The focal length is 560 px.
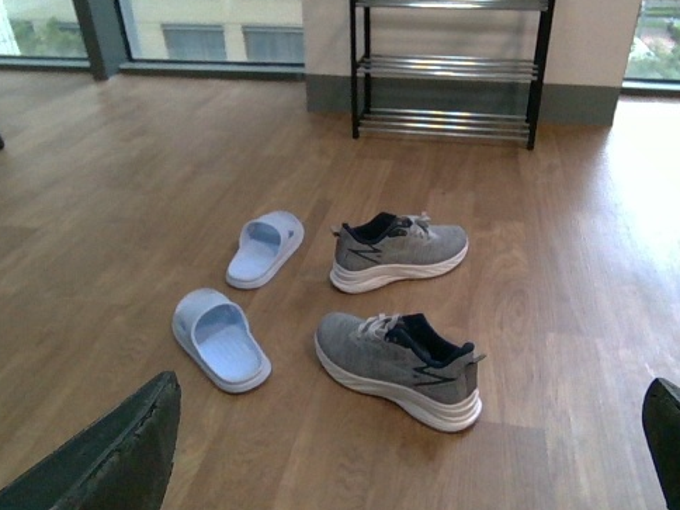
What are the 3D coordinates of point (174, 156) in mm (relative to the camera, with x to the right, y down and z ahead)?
(-458, -273, 1583)

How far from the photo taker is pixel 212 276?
1.05 metres

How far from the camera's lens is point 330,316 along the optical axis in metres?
0.86

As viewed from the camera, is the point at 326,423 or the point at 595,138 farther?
the point at 595,138

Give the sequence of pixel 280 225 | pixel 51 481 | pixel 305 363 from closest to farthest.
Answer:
pixel 51 481, pixel 305 363, pixel 280 225

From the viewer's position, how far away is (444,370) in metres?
0.71

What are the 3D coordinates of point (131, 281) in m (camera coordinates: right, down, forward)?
(-0.381, 0.049, 1.040)

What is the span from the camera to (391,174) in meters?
1.43

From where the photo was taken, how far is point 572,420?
28.47 inches

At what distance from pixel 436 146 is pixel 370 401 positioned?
39.20 inches

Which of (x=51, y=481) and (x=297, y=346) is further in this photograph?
(x=297, y=346)

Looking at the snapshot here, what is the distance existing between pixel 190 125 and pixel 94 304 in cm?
97.0

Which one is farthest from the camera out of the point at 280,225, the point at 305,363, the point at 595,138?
the point at 595,138

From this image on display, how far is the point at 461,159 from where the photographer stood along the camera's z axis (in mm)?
1515

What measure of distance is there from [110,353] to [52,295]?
0.724 ft

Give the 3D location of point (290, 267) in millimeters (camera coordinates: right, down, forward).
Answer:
(-93, 24, 1067)

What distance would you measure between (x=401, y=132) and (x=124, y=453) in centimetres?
169.4

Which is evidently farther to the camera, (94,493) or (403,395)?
(403,395)

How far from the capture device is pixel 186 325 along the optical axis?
86.1 centimetres

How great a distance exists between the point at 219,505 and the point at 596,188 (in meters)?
1.12

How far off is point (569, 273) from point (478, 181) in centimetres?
42.9

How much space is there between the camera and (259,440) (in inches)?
28.42

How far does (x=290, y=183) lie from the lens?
140.4cm
